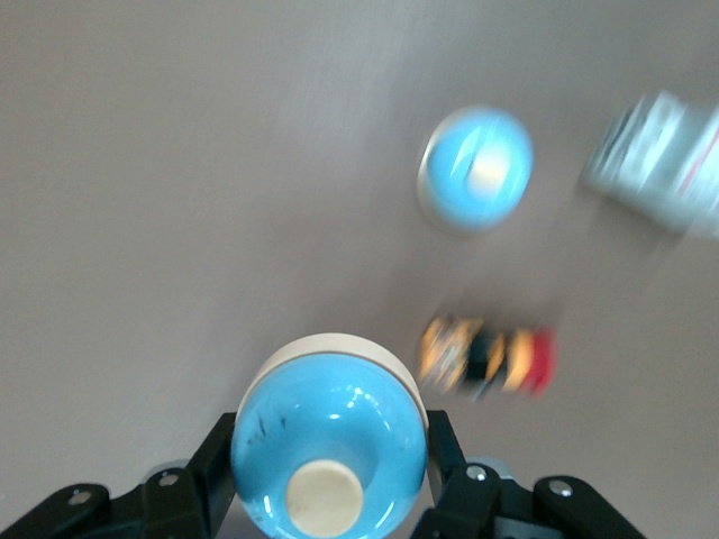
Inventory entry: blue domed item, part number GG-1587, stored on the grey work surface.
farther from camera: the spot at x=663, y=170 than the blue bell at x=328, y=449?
yes
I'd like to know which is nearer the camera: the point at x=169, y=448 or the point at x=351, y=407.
point at x=351, y=407
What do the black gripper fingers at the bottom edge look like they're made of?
Black plastic with metal screws
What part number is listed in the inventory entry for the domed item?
The listed part number is GG-1587.
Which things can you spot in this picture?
Two blue domed objects, a striped multicolored item, a clear or silvery blurry item, black gripper fingers
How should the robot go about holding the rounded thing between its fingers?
Grip it evenly from both sides with gentle pressure so the smooth, curved surface doesn't slip out.
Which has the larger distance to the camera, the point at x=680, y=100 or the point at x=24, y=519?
point at x=680, y=100
